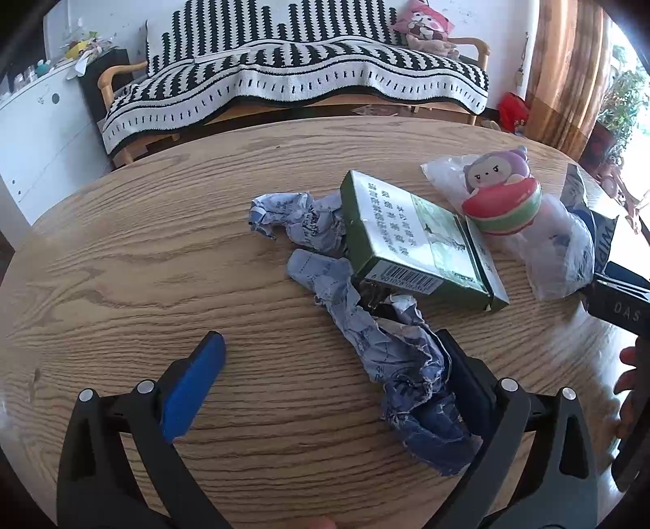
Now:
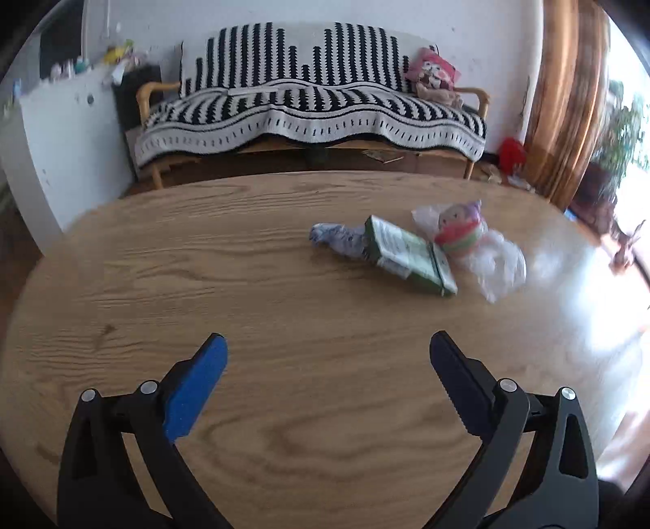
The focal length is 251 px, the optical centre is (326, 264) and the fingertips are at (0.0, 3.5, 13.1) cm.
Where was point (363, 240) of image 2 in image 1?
[338, 222]
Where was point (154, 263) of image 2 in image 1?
[73, 280]
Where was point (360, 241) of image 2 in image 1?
[333, 223]
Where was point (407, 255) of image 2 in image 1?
[429, 247]
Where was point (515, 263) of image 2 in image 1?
[582, 247]
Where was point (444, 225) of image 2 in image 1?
[478, 184]
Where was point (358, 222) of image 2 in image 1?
[332, 188]
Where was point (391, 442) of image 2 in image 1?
out of view
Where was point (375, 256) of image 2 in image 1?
[365, 254]
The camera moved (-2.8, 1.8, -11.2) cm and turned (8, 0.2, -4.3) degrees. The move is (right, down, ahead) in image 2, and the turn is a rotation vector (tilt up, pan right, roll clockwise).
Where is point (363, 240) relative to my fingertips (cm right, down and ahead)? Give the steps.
Match in image 1: (338, 222)
Lens distortion: small
With the camera's turn undone = (338, 222) rotated by (-8, -0.2, 4.3) degrees = (339, 258)
Parallax in x = 339 - 363 = -24 px
Pixels from centre = 339 - 326 = 13 px
Depth = (focal length × move right - pixels from centre × move ahead) / parallax = (251 × (-2.8) - 13 × (-11.2)) / (-24) = (-702.8 - (-145.6)) / (-24) = -557.2 / (-24) = 23.2 cm
Right of the camera = (x - centre x) × depth / focal length = (363 - 326) × 23.2 / 251 = 3.4 cm
Down from the camera = (y - centre y) × depth / focal length = (240 - 264) × 23.2 / 251 = -2.2 cm
From the fingertips = (right, down, depth) - fingertips = (3.4, -2.2, 23.2) - (0.0, 3.5, 13.1) = (3.4, -5.7, 10.1) cm
Is that point where the fingertips would close? no
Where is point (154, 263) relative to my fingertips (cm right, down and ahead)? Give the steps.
Match in image 1: (73, 280)
Lens distortion: too large to triangulate
Depth ≈ 24.5 cm
Right of the camera ≈ -20.3 cm
Down from the camera ≈ -0.1 cm
From the fingertips = (right, down, depth) - fingertips = (-20.3, -0.1, 24.5) - (0.0, 3.5, 13.1) = (-20.3, -3.6, 11.4) cm
Is that point where the fingertips would close? no
